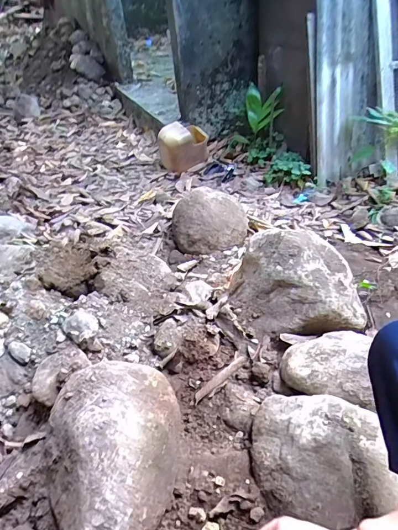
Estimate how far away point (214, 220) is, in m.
1.177
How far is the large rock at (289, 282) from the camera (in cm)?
91.1
